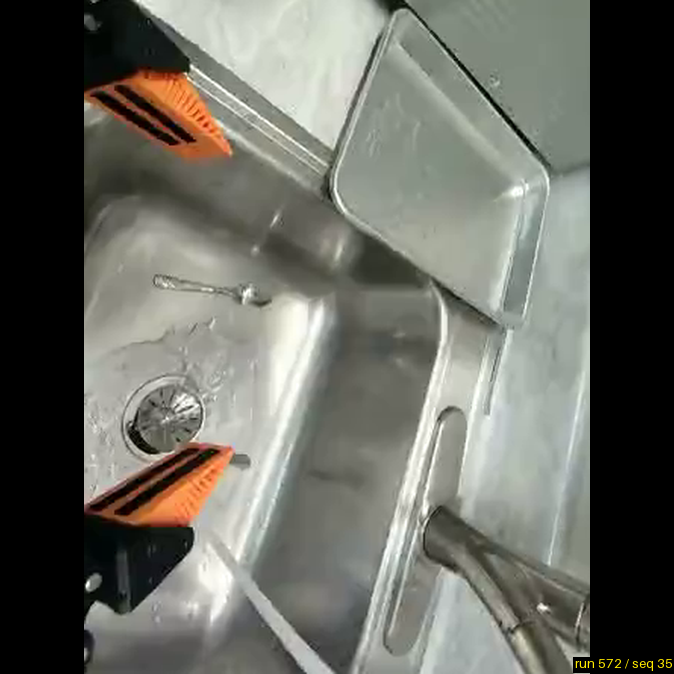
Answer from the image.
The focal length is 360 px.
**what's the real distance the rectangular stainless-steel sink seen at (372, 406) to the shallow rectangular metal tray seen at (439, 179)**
28.8 centimeters.

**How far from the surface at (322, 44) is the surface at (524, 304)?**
38.2 centimeters.

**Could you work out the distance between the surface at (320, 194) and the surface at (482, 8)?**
23.4 centimeters.

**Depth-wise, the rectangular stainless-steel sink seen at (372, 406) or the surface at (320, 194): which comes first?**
The surface at (320, 194).

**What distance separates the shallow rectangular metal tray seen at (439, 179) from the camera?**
41.4 centimeters.

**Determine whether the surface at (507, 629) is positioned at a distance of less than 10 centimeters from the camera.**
No.

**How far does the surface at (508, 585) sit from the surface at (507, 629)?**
3.9 centimeters.

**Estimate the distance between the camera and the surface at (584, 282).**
46.8 centimeters.

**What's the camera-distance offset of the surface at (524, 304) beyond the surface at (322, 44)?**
16.9 centimeters.

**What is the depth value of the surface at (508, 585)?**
32.7 centimeters.

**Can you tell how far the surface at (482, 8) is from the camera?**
31.9 centimeters.

